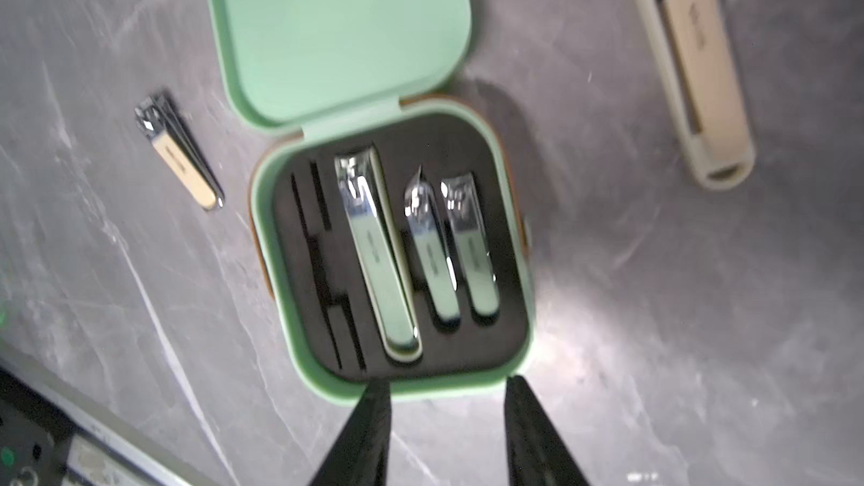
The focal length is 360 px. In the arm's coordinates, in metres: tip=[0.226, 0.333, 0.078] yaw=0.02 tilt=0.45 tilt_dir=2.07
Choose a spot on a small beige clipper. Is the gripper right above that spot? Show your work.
Small beige clipper: pixel (178, 149)
Going straight down, the gripper lands at: (456, 317)
Offset right in the picture ≈ -0.134 m
Offset up in the picture ≈ 0.065 m
Picture right, in the arm's axes = (cos(yaw), sin(yaw)) = (cos(0.02), sin(0.02)) = (1.000, 0.020)
Picture up, in the arm's axes = (-sin(yaw), cos(yaw)) = (-0.020, 1.000)
Move = offset right × picture right + offset up × picture up = -0.134 × (1.000, 0.020) + 0.065 × (-0.020, 1.000) = (-0.135, 0.062) m
Goal = tip + move = (0.226, 0.333) + (-0.135, 0.062) = (0.091, 0.395) m
Distance to move = √((-0.135)² + 0.062²) = 0.149 m
Lined up (within 0.02 m)? 0.149 ≥ 0.02, so no
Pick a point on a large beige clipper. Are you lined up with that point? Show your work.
Large beige clipper: pixel (687, 43)
Going straight down, the gripper lands at: (456, 317)
Offset right in the picture ≈ 0.077 m
Offset up in the picture ≈ 0.095 m
Picture right, in the arm's axes = (cos(yaw), sin(yaw)) = (cos(0.02), sin(0.02)) = (1.000, 0.020)
Picture up, in the arm's axes = (-sin(yaw), cos(yaw)) = (-0.020, 1.000)
Move = offset right × picture right + offset up × picture up = 0.077 × (1.000, 0.020) + 0.095 × (-0.020, 1.000) = (0.075, 0.097) m
Goal = tip + move = (0.226, 0.333) + (0.075, 0.097) = (0.301, 0.430) m
Distance to move = √(0.075² + 0.097²) = 0.123 m
Lined up (within 0.02 m)? 0.123 ≥ 0.02, so no
